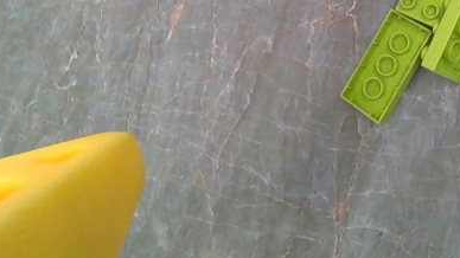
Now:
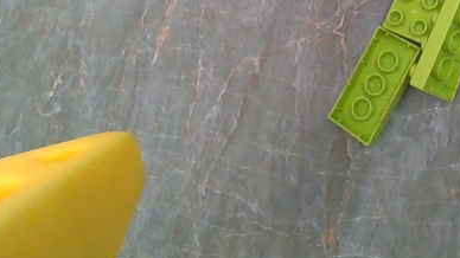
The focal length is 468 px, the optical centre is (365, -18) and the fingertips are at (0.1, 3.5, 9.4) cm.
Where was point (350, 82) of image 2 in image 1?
[362, 62]
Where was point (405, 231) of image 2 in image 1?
[412, 205]
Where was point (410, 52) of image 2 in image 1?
[422, 35]
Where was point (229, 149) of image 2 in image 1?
[242, 125]
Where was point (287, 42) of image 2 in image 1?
[300, 22]
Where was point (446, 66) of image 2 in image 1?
[456, 49]
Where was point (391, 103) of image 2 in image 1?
[402, 83]
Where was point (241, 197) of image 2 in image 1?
[253, 170]
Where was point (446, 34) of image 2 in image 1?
[457, 19]
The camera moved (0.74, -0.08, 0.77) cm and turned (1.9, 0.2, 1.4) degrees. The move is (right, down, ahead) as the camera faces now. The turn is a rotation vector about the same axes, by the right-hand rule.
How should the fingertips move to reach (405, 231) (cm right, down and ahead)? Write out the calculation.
Match in image 1: (412, 205)
Lens distortion: small
Without the rotation = (412, 205) rotated by (-1.9, -0.2, -1.4) degrees = (417, 223)
Shift in x = 417 - 405 = 12 px
Pixels from centre = 417 - 365 = 52 px
Depth = (focal length * move right - pixels from centre * move ahead) / shift = (468 * 0.74 - 52 * 0.77) / 12 = (346.32 - 40.04) / 12 = 306.28 / 12 = 25.5 cm
Right of the camera = (x - centre x) * depth / focal length = (405 - 365) * 25.5 / 468 = 2.2 cm
Down from the camera = (y - centre y) * depth / focal length = (231 - (-18)) * 25.5 / 468 = 13.6 cm
Offset = (right, down, depth) - fingertips = (2.2, 13.6, 25.5) - (0.1, 3.5, 9.4) = (2.1, 10.1, 16.1) cm
Would the fingertips close on that exact spot? no
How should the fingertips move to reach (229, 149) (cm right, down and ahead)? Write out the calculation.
Match in image 1: (242, 125)
Lens distortion: small
Without the rotation = (242, 125) rotated by (-1.9, -0.2, -1.4) degrees = (243, 145)
Shift in x = 243 - 229 = 14 px
Pixels from centre = 243 - 365 = -122 px
Depth = (focal length * move right - pixels from centre * move ahead) / shift = (468 * 0.74 - (-122) * 0.77) / 14 = (346.32 - (-93.94)) / 14 = 440.26 / 14 = 31.4 cm
Right of the camera = (x - centre x) * depth / focal length = (229 - 365) * 31.4 / 468 = -9.1 cm
Down from the camera = (y - centre y) * depth / focal length = (149 - (-18)) * 31.4 / 468 = 11.2 cm
Offset = (right, down, depth) - fingertips = (-9.1, 11.2, 31.4) - (0.1, 3.5, 9.4) = (-9.2, 7.7, 22.0) cm
Would the fingertips close on that exact spot? no
